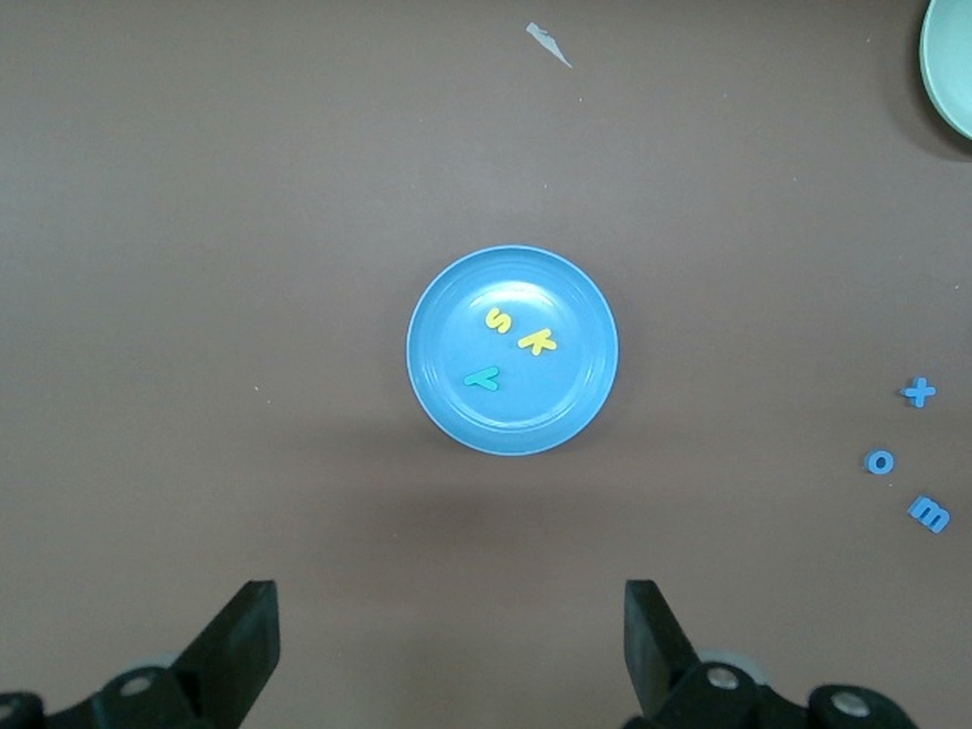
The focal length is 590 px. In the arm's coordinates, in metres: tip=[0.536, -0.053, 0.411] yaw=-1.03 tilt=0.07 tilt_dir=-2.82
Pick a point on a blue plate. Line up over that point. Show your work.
Blue plate: at (456, 410)
Where the gripper would land: (486, 369)
Offset right in the picture ≈ -0.030 m
Offset up in the picture ≈ -0.039 m
Picture right, in the arm's axes = (cos(yaw), sin(yaw)) = (cos(-1.03), sin(-1.03)) = (0.515, -0.857)
Picture up, in the arm's axes = (-sin(yaw), cos(yaw)) = (0.857, 0.515)
Move = offset right × picture right + offset up × picture up = -0.030 × (0.515, -0.857) + (-0.039) × (0.857, 0.515) = (-0.049, 0.006) m
New position = tip + move = (0.536, -0.053) + (-0.049, 0.006) = (0.487, -0.047) m
Distance to move = √((-0.049)² + 0.006²) = 0.049 m
Lined up already (within 0.02 m)? 0.049 ≥ 0.02, so no
